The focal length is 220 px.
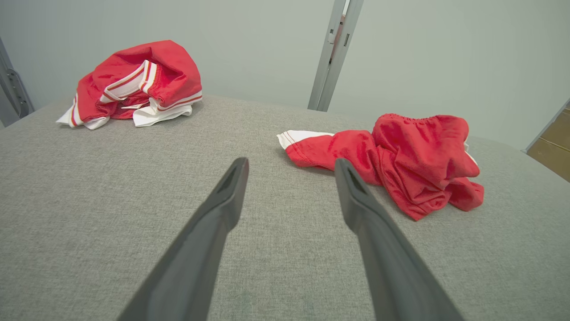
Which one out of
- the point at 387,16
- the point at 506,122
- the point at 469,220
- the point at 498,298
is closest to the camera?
the point at 498,298

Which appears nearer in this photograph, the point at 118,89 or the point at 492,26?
the point at 118,89

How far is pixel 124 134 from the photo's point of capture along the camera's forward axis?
0.27 meters

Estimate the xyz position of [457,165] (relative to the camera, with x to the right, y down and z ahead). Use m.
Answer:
(0.171, 0.012, 0.211)

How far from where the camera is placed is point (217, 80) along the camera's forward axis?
70.5 cm

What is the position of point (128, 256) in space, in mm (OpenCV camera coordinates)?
(-121, 79, 164)

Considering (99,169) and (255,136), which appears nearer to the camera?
(99,169)

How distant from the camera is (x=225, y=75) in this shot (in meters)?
0.70

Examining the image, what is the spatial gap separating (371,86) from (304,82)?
9.12 inches

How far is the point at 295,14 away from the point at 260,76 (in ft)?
0.67

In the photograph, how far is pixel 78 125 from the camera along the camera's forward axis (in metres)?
0.28

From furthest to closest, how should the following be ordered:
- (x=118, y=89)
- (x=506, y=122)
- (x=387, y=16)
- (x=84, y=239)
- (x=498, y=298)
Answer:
1. (x=506, y=122)
2. (x=387, y=16)
3. (x=118, y=89)
4. (x=498, y=298)
5. (x=84, y=239)

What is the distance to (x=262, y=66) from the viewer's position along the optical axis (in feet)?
2.25

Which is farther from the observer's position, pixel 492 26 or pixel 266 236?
pixel 492 26

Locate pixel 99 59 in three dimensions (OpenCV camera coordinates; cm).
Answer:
(-57.5, -29.1, 64.7)

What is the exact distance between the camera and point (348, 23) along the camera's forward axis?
627mm

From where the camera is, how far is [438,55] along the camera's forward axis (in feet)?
2.25

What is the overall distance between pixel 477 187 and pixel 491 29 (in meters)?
0.70

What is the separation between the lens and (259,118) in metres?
0.37

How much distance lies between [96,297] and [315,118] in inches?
14.71

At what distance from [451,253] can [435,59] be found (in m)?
0.70

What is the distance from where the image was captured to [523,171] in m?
0.42

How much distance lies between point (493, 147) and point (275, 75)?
614mm
